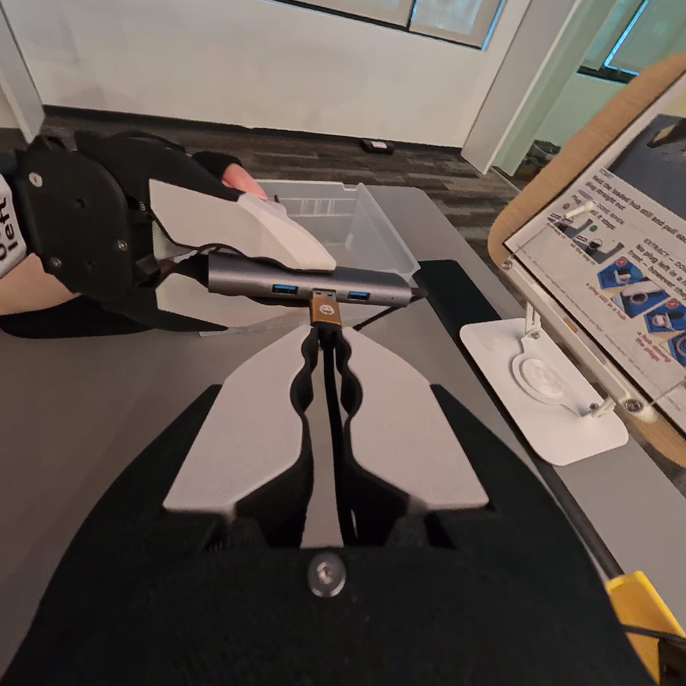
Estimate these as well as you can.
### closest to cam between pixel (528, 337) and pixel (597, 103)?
Pixel (528, 337) is closer.

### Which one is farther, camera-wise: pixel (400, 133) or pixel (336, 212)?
Pixel (400, 133), by depth.

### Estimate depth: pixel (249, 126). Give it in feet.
I'd say 8.2 feet.

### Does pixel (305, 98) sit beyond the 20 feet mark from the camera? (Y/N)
N

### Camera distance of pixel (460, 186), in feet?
Roughly 9.2 feet.

